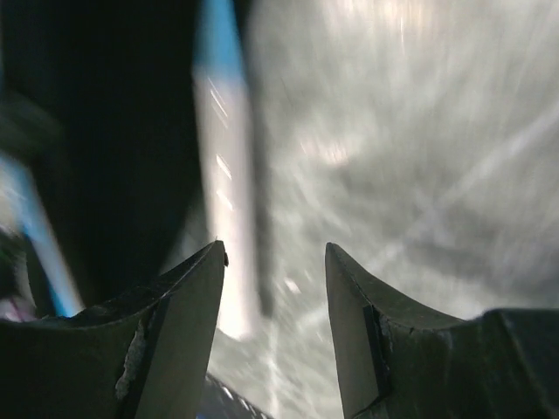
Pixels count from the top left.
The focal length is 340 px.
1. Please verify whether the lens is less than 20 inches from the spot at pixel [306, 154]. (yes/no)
yes
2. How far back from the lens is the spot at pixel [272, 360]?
approx. 10.0 inches
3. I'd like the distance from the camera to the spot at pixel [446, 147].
approx. 6.0 inches
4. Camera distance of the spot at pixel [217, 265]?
approx. 5.2 inches
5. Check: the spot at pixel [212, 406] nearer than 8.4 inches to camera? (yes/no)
no
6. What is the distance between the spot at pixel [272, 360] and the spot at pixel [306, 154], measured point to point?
approx. 6.3 inches
